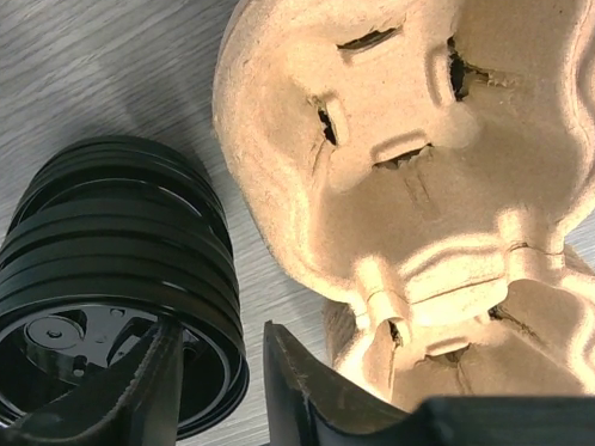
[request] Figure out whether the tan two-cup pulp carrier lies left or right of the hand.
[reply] The tan two-cup pulp carrier is positioned to the gripper's right.
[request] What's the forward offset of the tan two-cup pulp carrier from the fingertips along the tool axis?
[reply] The forward offset of the tan two-cup pulp carrier from the gripper's fingertips along the approach axis is 2.5 inches.
